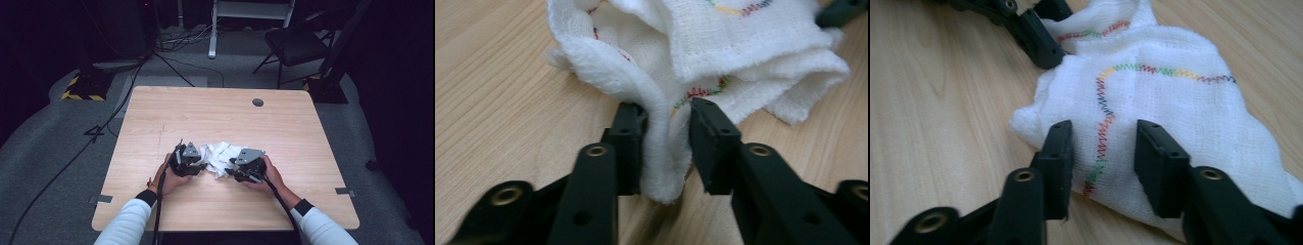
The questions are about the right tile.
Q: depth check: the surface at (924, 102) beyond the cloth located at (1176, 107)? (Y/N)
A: Y
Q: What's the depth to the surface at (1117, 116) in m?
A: 0.103 meters
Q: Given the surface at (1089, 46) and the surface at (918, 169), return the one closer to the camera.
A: the surface at (918, 169)
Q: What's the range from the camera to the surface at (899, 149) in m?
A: 0.123 meters
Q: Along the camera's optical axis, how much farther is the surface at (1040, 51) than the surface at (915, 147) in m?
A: 0.024 meters
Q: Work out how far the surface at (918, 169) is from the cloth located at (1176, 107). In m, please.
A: 0.140 meters
